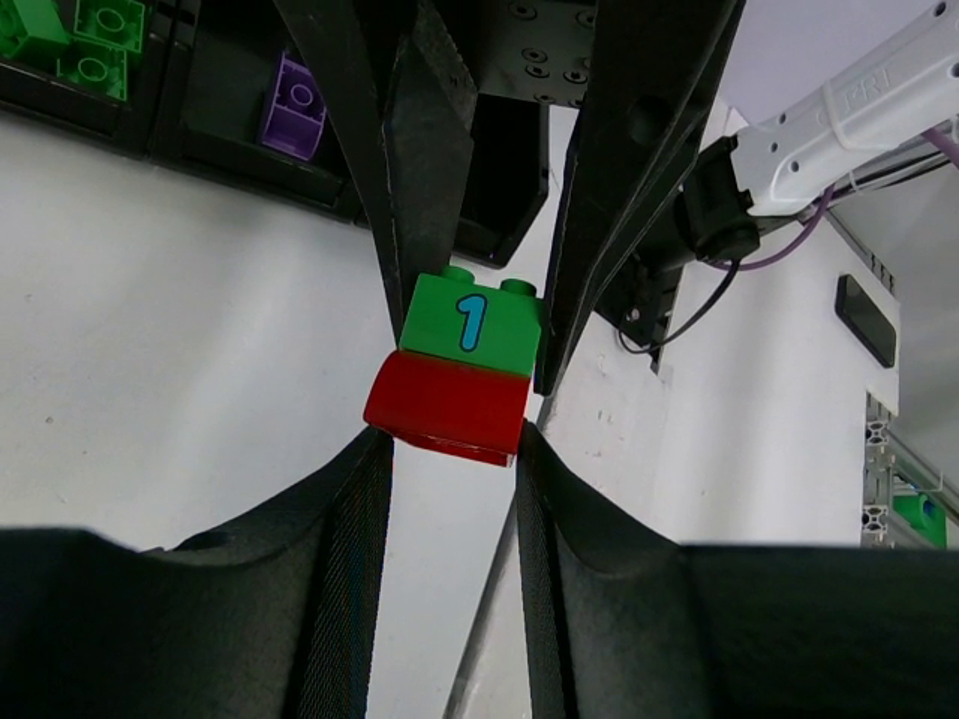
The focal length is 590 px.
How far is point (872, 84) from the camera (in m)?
0.346
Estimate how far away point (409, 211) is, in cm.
13.7
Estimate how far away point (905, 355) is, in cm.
107.6
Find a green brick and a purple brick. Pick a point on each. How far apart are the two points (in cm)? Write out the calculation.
Green brick: at (460, 321), depth ≈ 13.5 cm
Purple brick: at (294, 111), depth ≈ 34.7 cm
Offset in the image plane ≈ 17.6 cm
Depth offset = 34.7 - 13.5 = 21.2 cm
Distance = √(offset in the image plane² + depth offset²) = √(17.6² + 21.2²) = 27.6 cm
